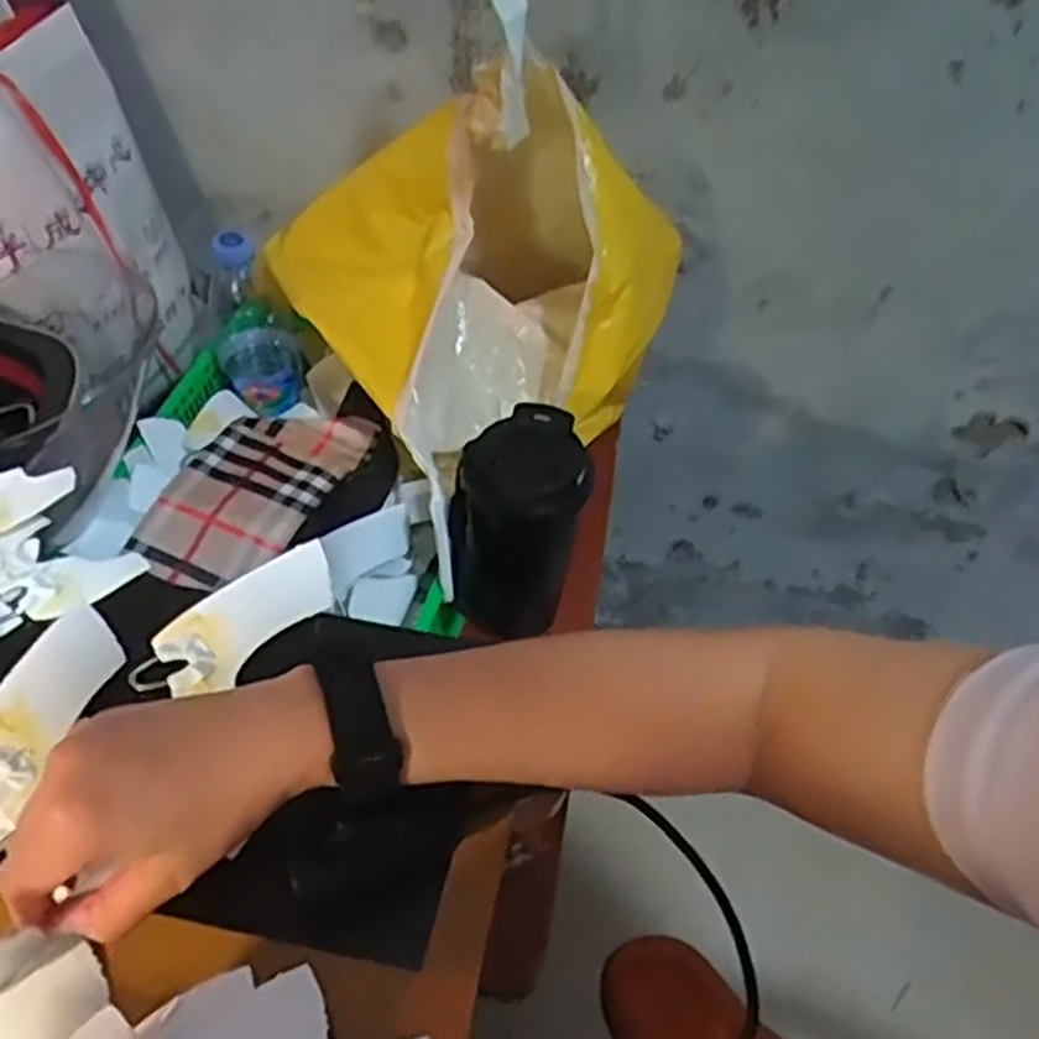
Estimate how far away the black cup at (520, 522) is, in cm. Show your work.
Opposite edges: (551, 405), (487, 634)
True size ≈ 18.5 cm
Size in the image = √((551 − 487)² + (634 − 405)²) = 238 px
Focal length ≈ 930 px
Distance from the camera = focal length × true size / size in the image = 930 × 18.5 / 238 = 72.3 cm
